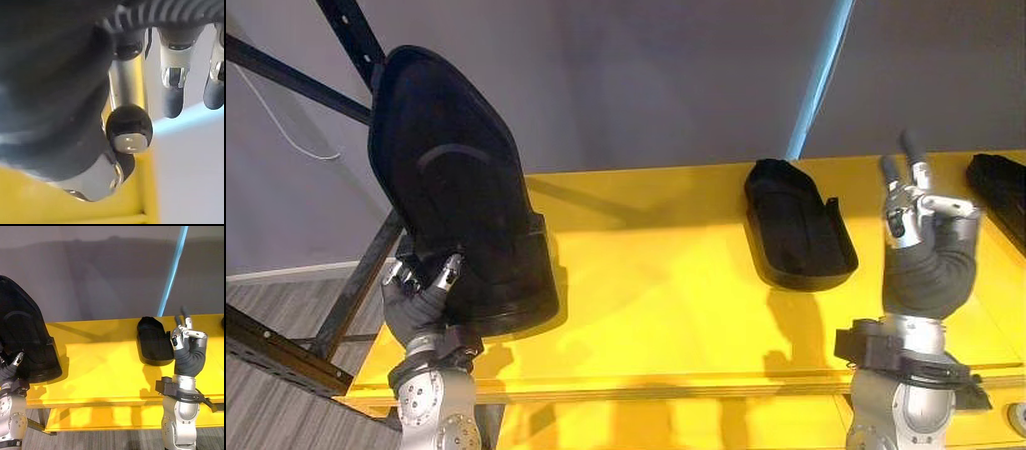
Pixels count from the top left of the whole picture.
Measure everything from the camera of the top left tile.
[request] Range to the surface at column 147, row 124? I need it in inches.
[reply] I'd estimate 5.1 inches.
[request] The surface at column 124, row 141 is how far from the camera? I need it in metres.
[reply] The camera is 0.127 metres from the surface at column 124, row 141.
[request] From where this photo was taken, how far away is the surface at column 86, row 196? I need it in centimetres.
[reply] The surface at column 86, row 196 sits about 11.3 centimetres away.
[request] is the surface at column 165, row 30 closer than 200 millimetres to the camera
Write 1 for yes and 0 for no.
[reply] 1
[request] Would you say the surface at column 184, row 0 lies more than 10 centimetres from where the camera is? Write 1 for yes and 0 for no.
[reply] 0
